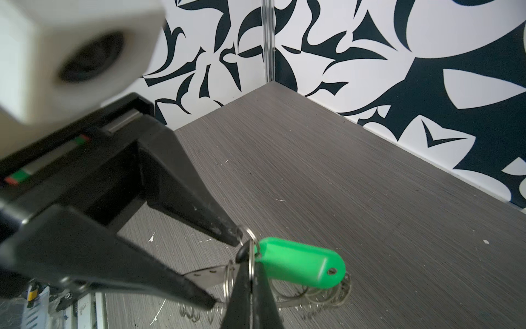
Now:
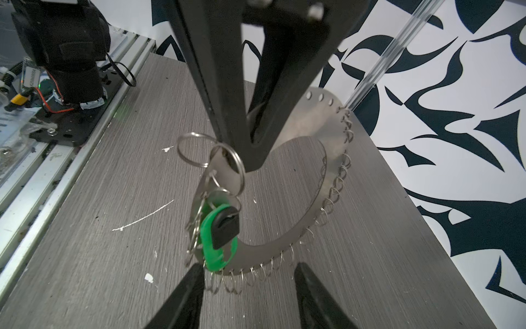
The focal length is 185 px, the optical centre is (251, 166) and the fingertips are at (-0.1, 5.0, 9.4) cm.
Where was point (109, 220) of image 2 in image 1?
[144, 320]
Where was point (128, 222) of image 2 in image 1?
[157, 311]
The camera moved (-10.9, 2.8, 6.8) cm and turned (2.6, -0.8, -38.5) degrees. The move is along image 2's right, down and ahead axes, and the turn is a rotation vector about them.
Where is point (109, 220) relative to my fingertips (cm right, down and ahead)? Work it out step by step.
In image 1: (144, 320)
Lens distortion: small, but non-square pixels can throw off triangulation
Estimated depth ≈ 23.5 cm
Right of the camera ≈ -18.0 cm
Down from the camera ≈ 6.4 cm
Offset = (right, down, depth) − fingertips = (-18.0, 6.4, 23.5) − (-0.1, 5.0, 9.4) = (-17.9, 1.4, 14.1) cm
Between the fingers? no
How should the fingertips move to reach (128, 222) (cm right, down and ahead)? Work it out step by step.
In image 1: (157, 311)
Lens distortion: small, but non-square pixels can throw off triangulation
Estimated depth ≈ 24.0 cm
Right of the camera ≈ -16.0 cm
Down from the camera ≈ 6.8 cm
Offset = (right, down, depth) − fingertips = (-16.0, 6.8, 24.0) − (-0.1, 5.0, 9.4) = (-15.9, 1.8, 14.6) cm
Between the fingers? no
